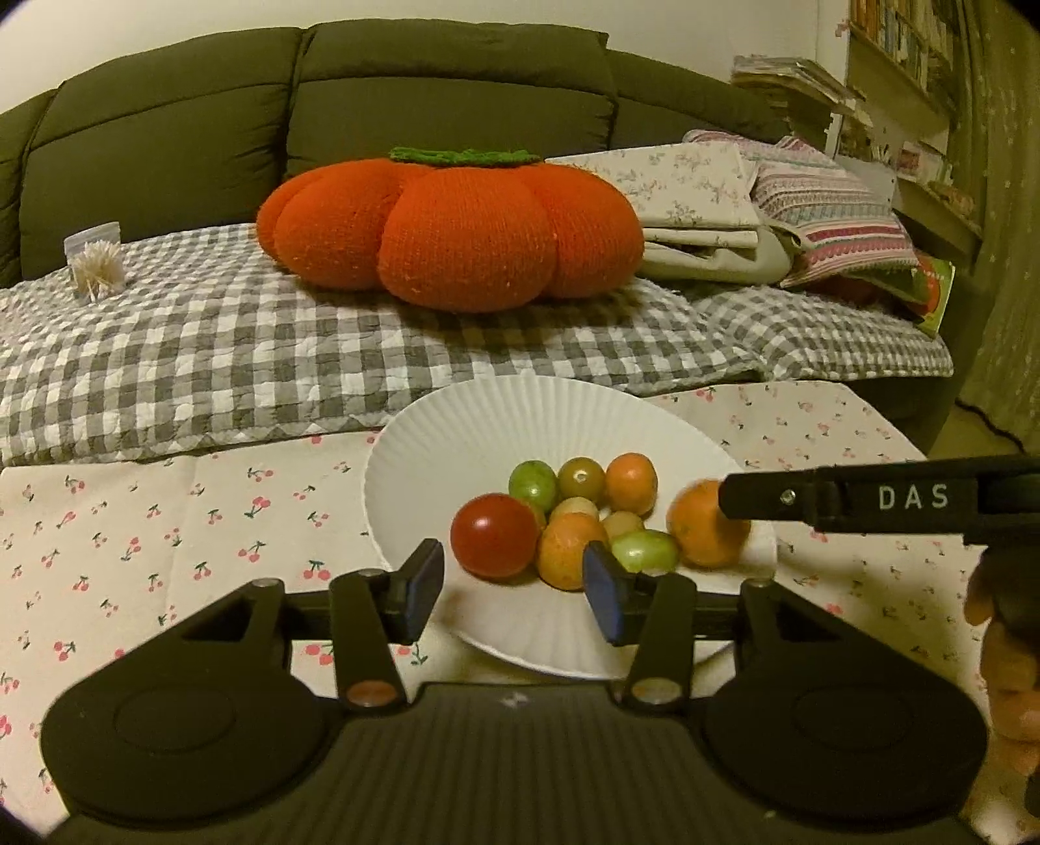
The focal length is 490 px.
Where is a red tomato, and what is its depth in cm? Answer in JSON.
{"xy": [493, 529], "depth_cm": 19.8}
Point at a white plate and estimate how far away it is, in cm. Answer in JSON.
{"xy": [453, 447], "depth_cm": 26.9}
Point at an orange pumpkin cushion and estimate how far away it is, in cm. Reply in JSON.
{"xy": [463, 238], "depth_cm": 30.4}
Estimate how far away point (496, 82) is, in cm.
68.7
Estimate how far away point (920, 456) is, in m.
0.343
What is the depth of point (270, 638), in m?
0.070
